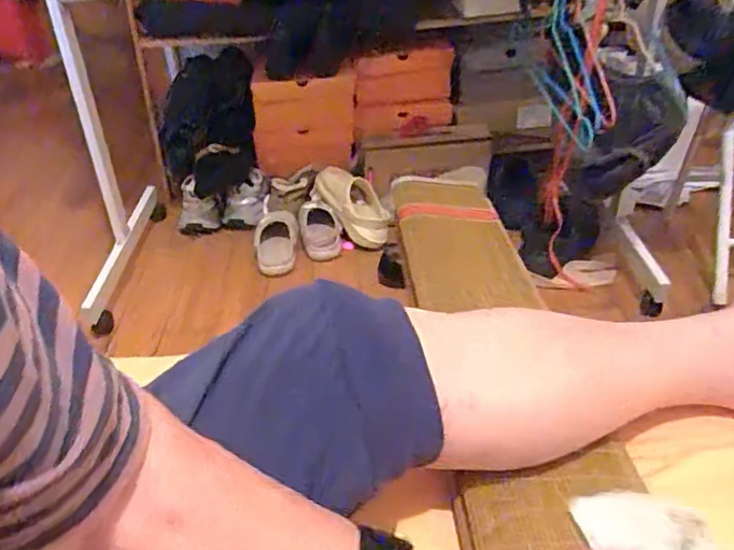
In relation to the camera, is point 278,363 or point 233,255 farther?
point 233,255

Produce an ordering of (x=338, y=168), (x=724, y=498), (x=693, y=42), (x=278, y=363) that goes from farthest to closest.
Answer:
(x=338, y=168)
(x=693, y=42)
(x=724, y=498)
(x=278, y=363)

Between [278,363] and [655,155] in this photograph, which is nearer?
[278,363]

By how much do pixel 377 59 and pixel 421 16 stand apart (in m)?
0.180

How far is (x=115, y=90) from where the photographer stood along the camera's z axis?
56.19 inches

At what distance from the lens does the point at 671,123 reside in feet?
2.968

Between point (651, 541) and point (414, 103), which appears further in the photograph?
point (414, 103)

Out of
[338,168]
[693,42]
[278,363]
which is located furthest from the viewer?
[338,168]

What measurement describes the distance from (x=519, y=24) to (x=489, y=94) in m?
0.167

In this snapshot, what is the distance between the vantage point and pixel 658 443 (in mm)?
508

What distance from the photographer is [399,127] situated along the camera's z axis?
139.5cm

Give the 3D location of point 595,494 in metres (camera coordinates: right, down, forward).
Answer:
(0.156, 0.151, 0.438)

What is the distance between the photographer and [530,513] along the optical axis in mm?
419

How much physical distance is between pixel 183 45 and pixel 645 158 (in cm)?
97.5

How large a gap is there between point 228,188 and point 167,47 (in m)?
0.351

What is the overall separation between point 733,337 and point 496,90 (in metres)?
1.013

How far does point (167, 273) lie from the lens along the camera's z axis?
4.645 feet

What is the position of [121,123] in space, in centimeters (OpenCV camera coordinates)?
(-58.8, -36.2, 143.0)

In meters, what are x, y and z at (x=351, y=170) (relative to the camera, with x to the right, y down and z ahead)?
(-0.037, -0.233, 1.367)

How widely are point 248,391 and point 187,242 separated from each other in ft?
3.579

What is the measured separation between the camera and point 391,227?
1228 mm

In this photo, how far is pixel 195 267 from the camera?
4.595 ft

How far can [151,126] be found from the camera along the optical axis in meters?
1.426
